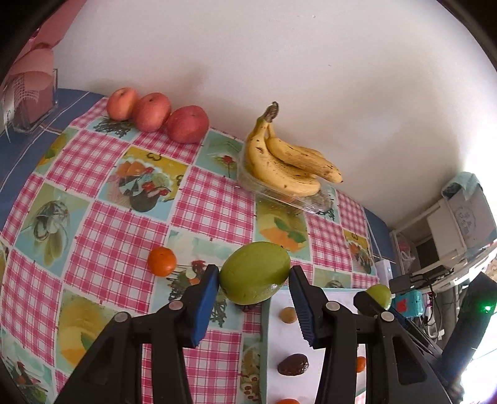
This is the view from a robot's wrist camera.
1. In a Cartesian frame with y pointing up over the image, would subtracting the y of the dark wrinkled fruit at (x=295, y=364) from the y of the green fruit at (x=254, y=272) give a positive or negative number?
positive
2. If the picture were flipped upside down, would the small orange at (x=161, y=263) be below the dark wrinkled fruit at (x=295, y=364)?
yes
3. Rotate the picture 270 degrees clockwise. Does the small orange at (x=161, y=263) end up below or above the dark wrinkled fruit at (x=295, y=364)?
below
4. Were the wrist camera rolled upside down about its lens axis, would the dark wrinkled fruit at (x=295, y=364) show up to the right or left of the small orange at (x=161, y=263)?
left
